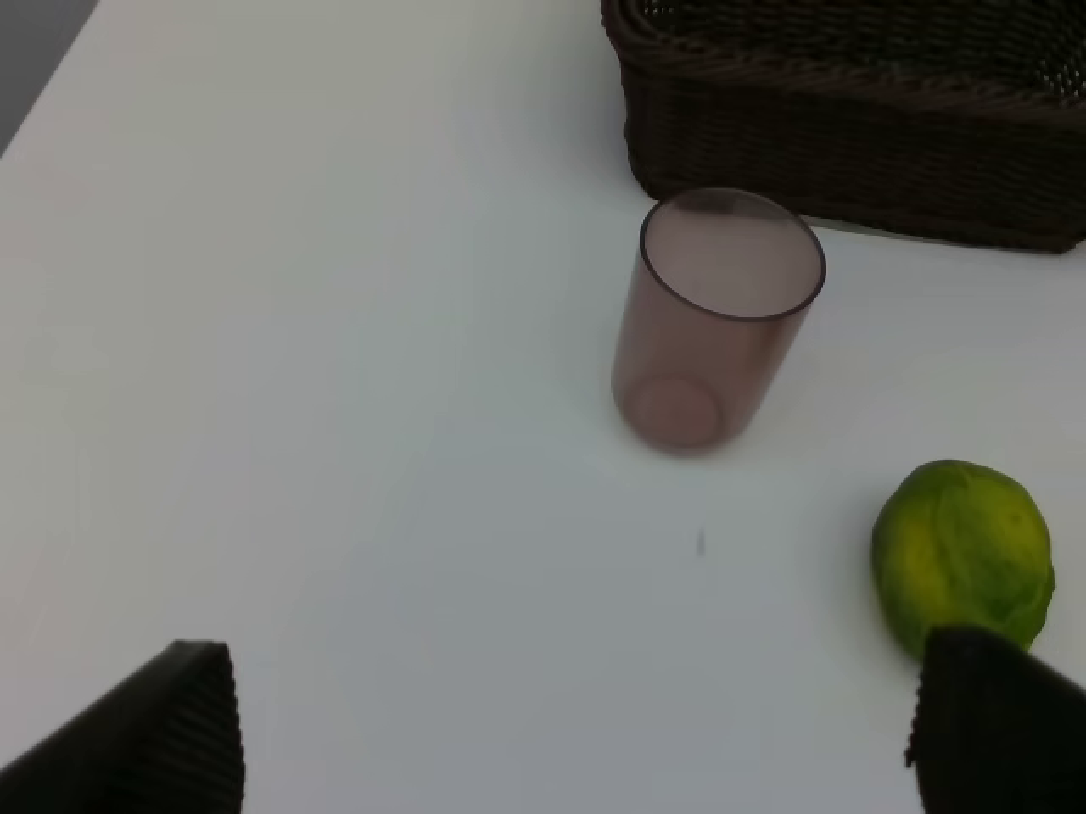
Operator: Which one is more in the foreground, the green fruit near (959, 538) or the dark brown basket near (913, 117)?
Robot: Looks like the green fruit.
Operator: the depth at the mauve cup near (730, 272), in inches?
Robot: I'd estimate 16 inches.
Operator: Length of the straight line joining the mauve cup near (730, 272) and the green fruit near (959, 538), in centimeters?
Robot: 13 centimeters or so.
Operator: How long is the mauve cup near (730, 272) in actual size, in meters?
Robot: 0.11 meters end to end.
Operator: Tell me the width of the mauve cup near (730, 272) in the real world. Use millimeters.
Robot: I'd say 64 millimeters.
